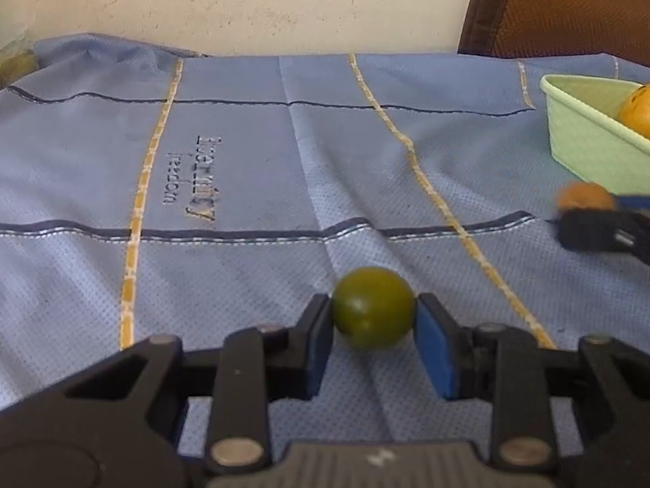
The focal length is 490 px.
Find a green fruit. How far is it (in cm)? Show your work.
Location: (374, 304)
Edge pixels: (373, 266), (373, 348)
Span in the image = 348 - 266 = 82 px
Physical span ~ 2.5 cm
Distance from the camera = focal length * physical span / span in the image = 490 * 2.5 / 82 = 14.9 cm
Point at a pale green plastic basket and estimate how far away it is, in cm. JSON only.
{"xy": [606, 154], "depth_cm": 28.4}
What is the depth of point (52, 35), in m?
0.349
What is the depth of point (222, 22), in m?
0.398
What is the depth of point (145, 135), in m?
0.267
